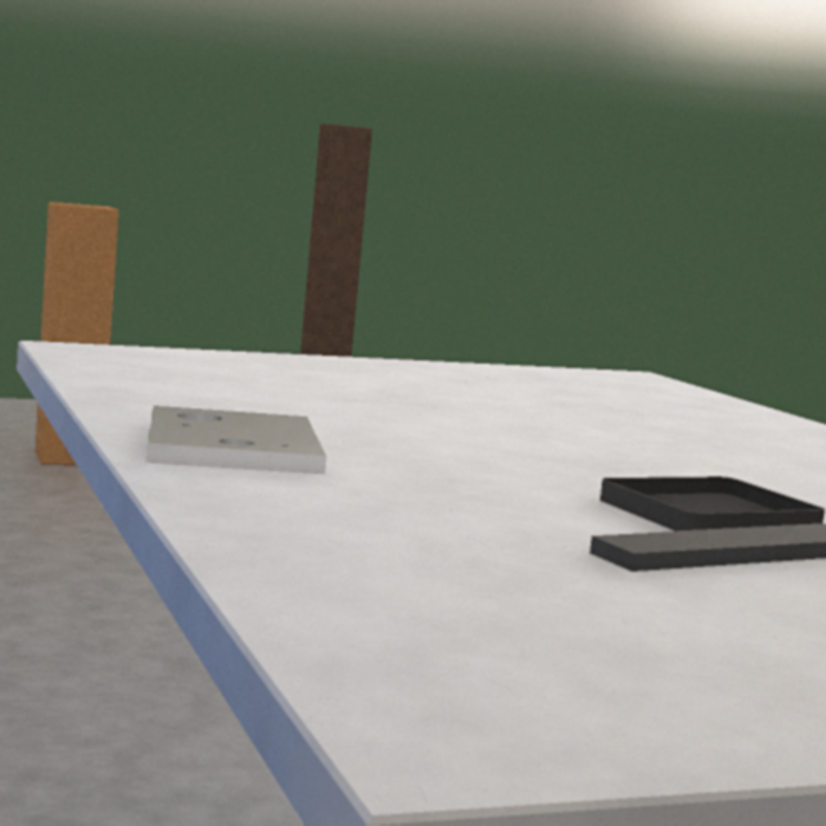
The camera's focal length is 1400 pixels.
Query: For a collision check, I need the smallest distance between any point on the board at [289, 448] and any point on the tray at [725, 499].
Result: 16.7cm.
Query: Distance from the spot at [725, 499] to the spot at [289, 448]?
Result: 27.4cm.
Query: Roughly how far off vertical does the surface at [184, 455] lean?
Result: 1°.
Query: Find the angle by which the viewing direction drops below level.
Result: 9°.
